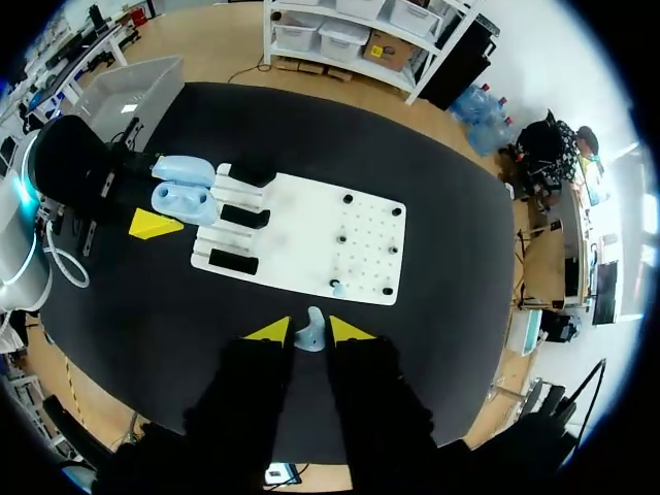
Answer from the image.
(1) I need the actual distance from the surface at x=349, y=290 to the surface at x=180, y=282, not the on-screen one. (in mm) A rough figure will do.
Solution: Approximately 238 millimeters
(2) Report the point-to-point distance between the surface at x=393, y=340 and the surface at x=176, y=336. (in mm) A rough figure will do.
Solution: Approximately 325 millimeters
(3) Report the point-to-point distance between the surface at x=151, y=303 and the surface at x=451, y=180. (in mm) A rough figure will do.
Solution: Approximately 571 millimeters
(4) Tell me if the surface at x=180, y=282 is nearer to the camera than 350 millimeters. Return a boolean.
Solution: True
